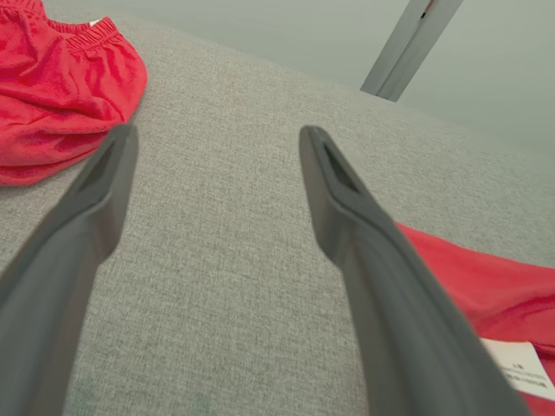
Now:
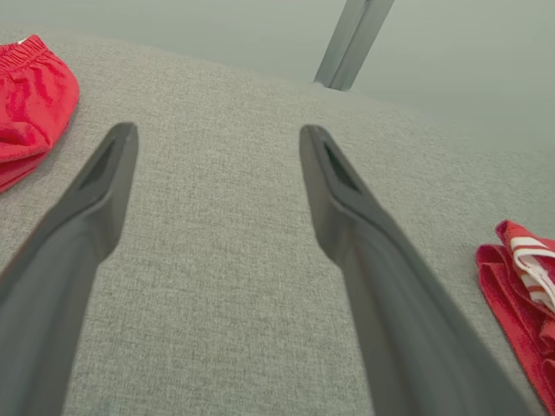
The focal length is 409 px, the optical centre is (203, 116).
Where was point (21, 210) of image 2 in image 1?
hidden
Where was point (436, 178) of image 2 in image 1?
[494, 198]
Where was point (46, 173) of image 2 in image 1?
hidden
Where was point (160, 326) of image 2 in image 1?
[225, 308]
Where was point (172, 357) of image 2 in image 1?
[236, 340]
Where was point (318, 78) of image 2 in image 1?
[365, 85]
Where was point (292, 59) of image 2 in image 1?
[340, 67]
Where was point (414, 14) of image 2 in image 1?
[472, 32]
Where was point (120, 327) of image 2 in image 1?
[187, 304]
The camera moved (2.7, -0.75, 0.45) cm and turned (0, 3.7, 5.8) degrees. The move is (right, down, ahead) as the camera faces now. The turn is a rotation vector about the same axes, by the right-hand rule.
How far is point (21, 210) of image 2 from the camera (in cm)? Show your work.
In image 1: hidden, so can't triangulate
Estimated depth ≈ 22.4 cm
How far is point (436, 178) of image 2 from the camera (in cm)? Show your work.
In image 1: (494, 198)
Lens distortion: too large to triangulate
Estimated depth ≈ 33.6 cm
